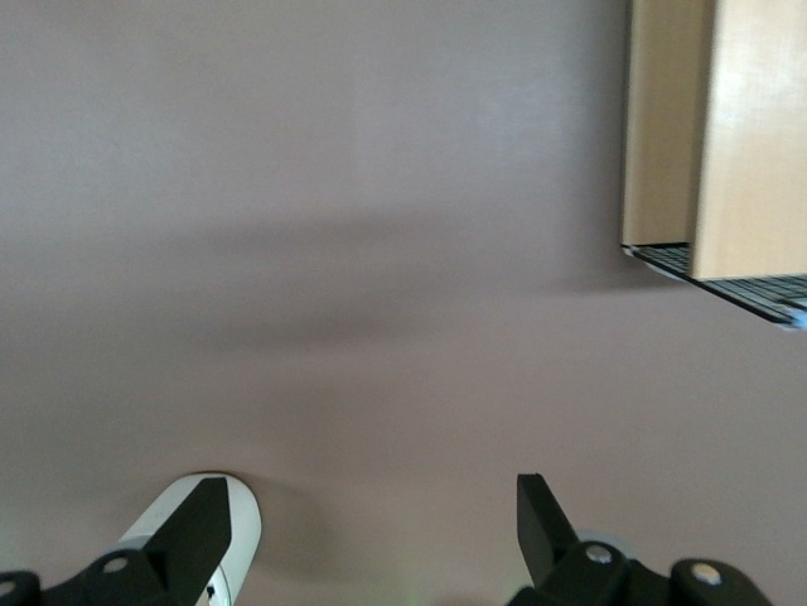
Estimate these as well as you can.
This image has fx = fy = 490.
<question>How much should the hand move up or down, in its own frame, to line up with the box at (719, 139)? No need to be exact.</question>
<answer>It's 0.14 metres up.</answer>
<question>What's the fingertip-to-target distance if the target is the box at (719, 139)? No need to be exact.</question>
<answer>About 0.34 metres straight-line.</answer>
